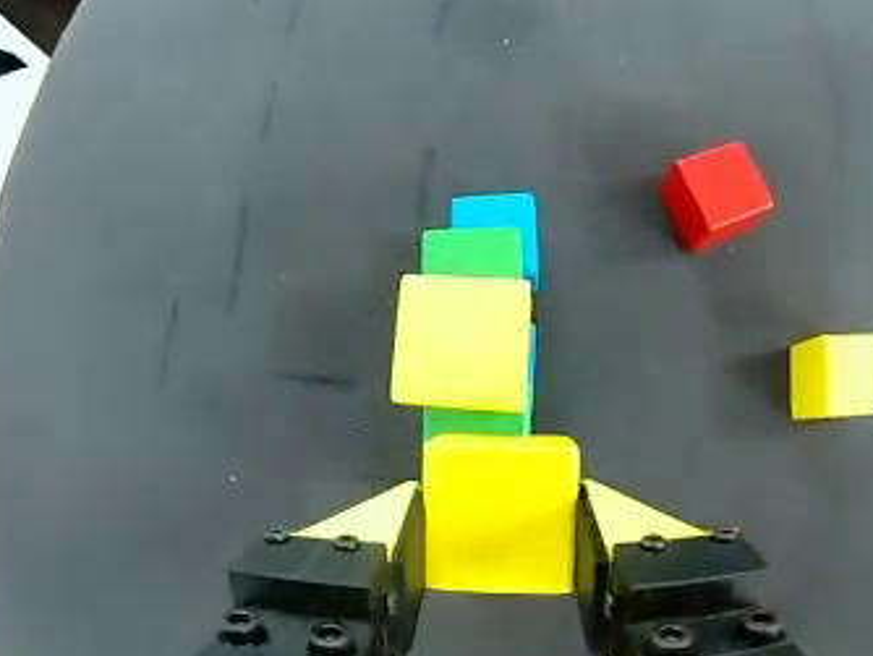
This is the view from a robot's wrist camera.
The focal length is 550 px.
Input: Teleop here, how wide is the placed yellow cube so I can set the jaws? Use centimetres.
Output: 3.0 centimeters
